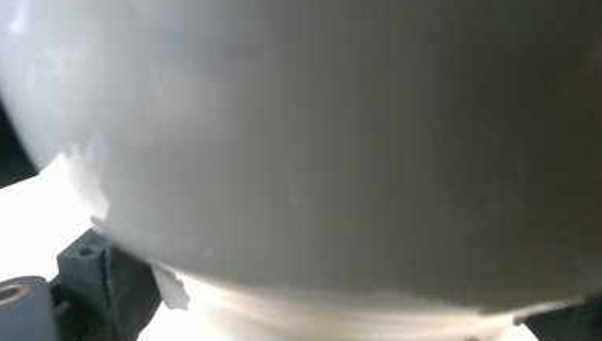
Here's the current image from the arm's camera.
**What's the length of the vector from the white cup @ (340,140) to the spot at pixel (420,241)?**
0.020 m.

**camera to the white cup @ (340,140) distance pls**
0.046 m.

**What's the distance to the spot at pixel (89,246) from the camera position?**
0.071 m.

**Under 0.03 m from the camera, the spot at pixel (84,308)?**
No.

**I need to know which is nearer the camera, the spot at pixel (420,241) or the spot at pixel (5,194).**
The spot at pixel (420,241).

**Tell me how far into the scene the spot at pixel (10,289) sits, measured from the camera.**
0.066 m.

